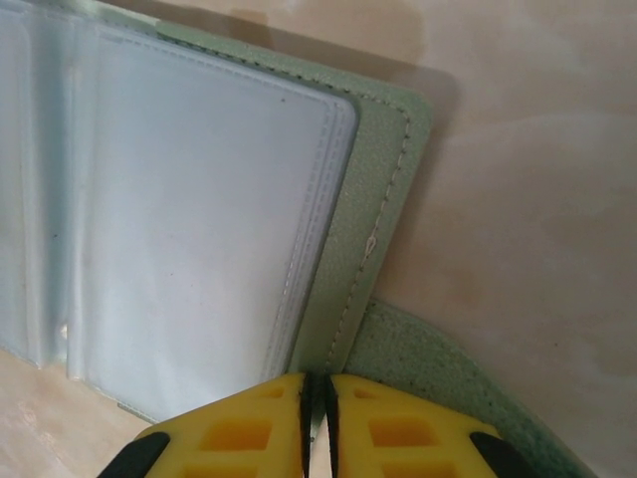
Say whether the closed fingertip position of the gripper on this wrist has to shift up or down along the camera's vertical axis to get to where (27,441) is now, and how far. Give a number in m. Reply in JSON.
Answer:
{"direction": "down", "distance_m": 0.040}

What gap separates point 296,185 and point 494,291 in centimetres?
4.4

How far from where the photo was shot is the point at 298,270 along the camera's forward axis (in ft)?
0.274

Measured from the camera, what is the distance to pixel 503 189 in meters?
0.070

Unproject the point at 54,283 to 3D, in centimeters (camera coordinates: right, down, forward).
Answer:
(-7.5, 1.1, 10.9)

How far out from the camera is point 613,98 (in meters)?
0.062

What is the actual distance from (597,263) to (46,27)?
0.123 meters

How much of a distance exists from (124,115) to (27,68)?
2.7cm

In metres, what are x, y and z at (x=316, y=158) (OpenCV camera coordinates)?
(-0.001, -0.016, 0.076)

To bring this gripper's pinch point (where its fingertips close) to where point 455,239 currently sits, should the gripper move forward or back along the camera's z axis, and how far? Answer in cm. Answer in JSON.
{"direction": "back", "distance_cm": 1.8}

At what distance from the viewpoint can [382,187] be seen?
0.243 ft

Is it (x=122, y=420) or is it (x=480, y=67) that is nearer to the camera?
(x=480, y=67)

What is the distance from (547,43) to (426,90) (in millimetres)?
20

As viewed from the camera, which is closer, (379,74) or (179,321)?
(379,74)

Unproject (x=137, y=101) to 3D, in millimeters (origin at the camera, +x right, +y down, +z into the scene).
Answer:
(-40, -31, 86)

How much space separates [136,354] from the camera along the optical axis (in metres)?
0.107

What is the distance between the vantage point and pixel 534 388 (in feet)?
0.253

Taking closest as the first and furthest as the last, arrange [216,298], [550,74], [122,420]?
[550,74]
[216,298]
[122,420]

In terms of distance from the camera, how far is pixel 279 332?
8.9 cm

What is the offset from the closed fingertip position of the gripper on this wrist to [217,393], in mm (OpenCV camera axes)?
(-27, 4, 8)

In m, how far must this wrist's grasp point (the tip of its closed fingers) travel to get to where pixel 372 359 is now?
0.017

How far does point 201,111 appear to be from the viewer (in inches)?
3.19

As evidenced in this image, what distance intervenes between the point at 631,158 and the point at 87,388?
15.4 cm

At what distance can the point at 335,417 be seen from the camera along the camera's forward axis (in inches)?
2.94

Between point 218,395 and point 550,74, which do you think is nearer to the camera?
point 550,74

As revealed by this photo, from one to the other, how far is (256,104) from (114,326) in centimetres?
7.3

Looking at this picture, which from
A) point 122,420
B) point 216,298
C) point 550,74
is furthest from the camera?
point 122,420
